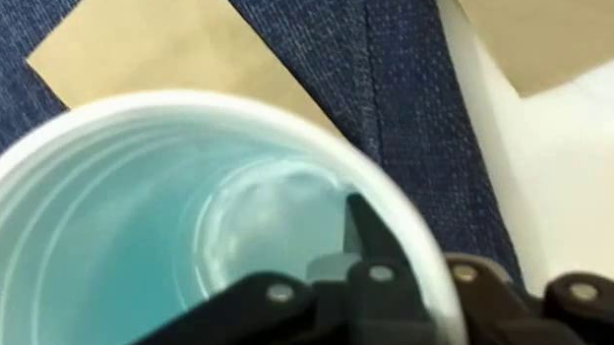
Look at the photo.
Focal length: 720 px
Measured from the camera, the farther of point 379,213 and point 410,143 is point 410,143.
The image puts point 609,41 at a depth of thirty-two centimetres.
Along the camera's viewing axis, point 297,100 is thirty-five centimetres out.
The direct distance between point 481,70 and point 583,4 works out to five centimetres.
